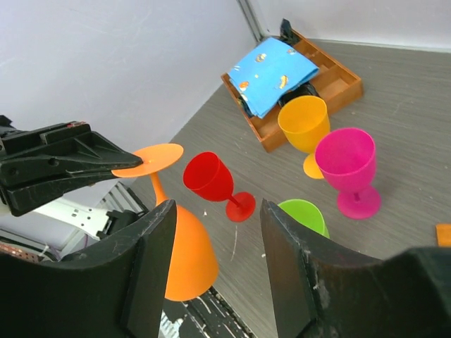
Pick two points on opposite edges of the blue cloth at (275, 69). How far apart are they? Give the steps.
Physical size ≈ 17.4 cm
Edge pixels: (242, 96), (297, 52)
Apparent size = √((297 − 242)² + (96 − 52)²) = 70 px
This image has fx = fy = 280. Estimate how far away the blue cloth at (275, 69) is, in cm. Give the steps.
Depth = focal length × physical size ÷ apparent size = 280 × 17.4 ÷ 70 = 69.6 cm
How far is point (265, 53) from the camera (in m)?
0.791
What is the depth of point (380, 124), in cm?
57.5
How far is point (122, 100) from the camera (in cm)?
82.3
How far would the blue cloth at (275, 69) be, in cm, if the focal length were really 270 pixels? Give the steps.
Depth = focal length × physical size ÷ apparent size = 270 × 17.4 ÷ 70 = 67.1 cm
